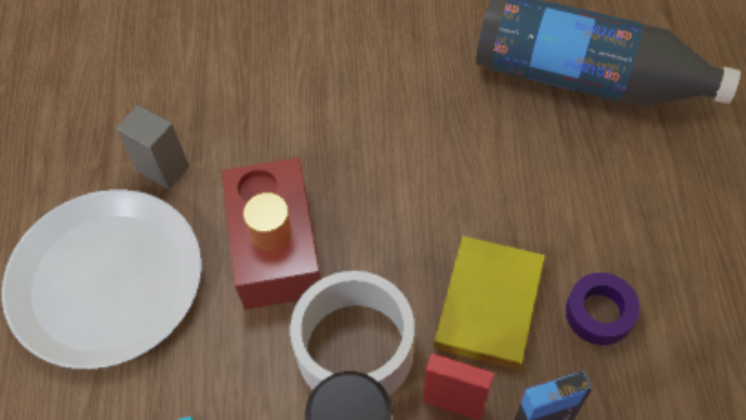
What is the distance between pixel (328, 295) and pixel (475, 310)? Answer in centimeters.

11.5

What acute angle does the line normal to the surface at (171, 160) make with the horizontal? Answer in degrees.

0

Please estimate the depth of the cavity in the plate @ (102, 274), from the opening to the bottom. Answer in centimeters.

1.2

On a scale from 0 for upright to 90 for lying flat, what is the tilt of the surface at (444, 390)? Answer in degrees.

0

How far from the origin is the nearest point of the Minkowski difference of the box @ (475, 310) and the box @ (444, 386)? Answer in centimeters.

3.1

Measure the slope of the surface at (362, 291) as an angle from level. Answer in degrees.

90

